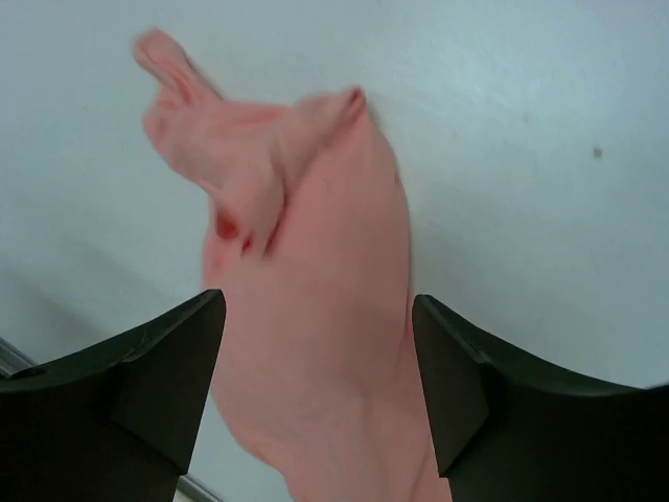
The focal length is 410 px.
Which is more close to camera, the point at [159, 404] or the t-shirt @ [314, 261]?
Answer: The point at [159, 404].
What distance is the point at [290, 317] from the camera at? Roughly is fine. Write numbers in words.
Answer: Three hundred eighty-nine millimetres.
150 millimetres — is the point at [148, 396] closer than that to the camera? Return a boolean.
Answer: True
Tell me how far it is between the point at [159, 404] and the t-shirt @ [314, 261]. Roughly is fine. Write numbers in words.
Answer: Two hundred seventy-eight millimetres.
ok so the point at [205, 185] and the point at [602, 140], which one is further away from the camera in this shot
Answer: The point at [205, 185].
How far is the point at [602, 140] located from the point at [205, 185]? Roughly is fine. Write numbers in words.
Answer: Three hundred forty-one millimetres.
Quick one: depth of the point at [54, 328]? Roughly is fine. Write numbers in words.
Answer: Five hundred nineteen millimetres.
